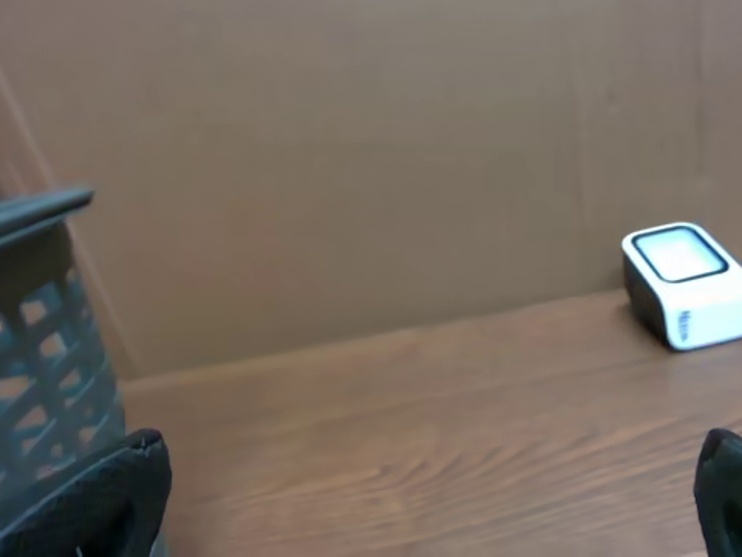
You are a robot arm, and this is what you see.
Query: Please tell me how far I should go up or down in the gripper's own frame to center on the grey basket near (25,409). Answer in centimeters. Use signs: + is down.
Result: 7.4
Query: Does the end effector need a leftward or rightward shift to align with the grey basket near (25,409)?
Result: left
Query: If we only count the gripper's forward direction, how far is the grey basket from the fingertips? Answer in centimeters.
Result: 9.9
